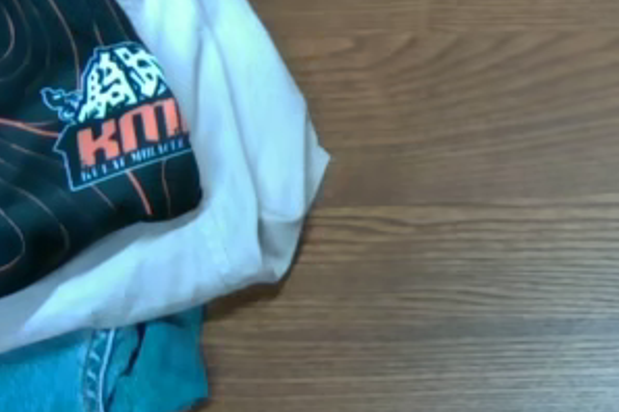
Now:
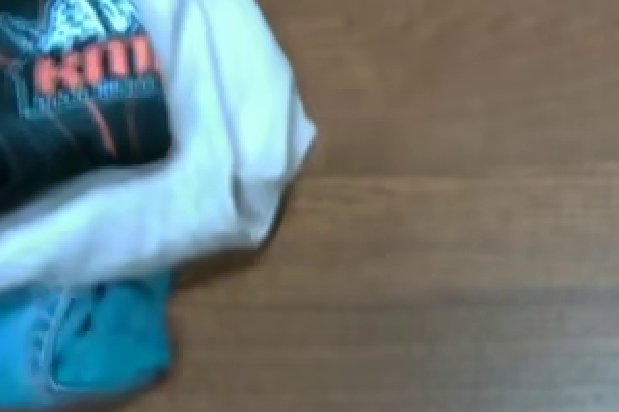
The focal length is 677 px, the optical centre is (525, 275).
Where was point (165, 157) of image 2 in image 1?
[195, 208]
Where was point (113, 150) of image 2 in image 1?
[149, 211]
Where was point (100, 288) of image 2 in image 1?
[142, 325]
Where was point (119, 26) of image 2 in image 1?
[147, 89]
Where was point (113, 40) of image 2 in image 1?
[143, 104]
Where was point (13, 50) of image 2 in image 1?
[55, 124]
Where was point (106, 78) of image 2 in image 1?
[140, 143]
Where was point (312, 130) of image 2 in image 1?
[326, 159]
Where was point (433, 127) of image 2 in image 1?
[439, 155]
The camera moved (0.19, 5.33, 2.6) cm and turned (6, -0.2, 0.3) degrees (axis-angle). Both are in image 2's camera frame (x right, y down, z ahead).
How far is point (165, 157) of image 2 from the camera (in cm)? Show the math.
Match in image 1: (195, 208)
Lens distortion: small
With the camera's turn undone = (195, 208) rotated by (-6, 0.2, -0.3) degrees = (199, 281)
Shift in y = 281 − 157 = 124 px
Pixels from centre = 281 − 275 = 6 px
Depth = (focal length × move down − pixels from centre × move ahead) ÷ shift = (677 × 5.33 − 6 × 2.6) ÷ 124 = (3608.41 − 15.6) ÷ 124 = 3592.81 ÷ 124 = 29.0 cm
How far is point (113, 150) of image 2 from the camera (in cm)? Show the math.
Match in image 1: (149, 211)
Lens distortion: small
With the camera's turn undone = (149, 211) rotated by (-6, 0.2, -0.3) degrees = (154, 284)
Shift in y = 284 − 150 = 134 px
Pixels from centre = 284 − 275 = 9 px
Depth = (focal length × move down − pixels from centre × move ahead) ÷ shift = (677 × 5.33 − 9 × 2.6) ÷ 134 = (3608.41 − 23.4) ÷ 134 = 3585.01 ÷ 134 = 26.8 cm
